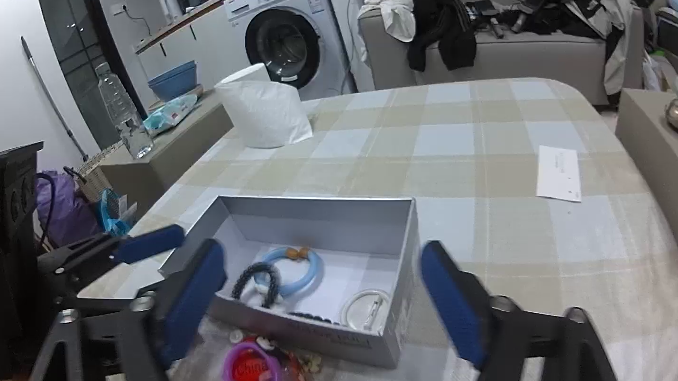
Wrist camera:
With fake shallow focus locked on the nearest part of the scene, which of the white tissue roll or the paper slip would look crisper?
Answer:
the paper slip
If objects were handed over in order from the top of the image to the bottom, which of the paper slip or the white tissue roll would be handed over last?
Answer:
the paper slip
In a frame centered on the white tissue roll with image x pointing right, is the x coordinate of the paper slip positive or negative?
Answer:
positive
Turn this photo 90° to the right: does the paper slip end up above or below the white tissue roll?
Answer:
below
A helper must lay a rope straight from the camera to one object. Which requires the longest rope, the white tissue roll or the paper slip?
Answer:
the white tissue roll
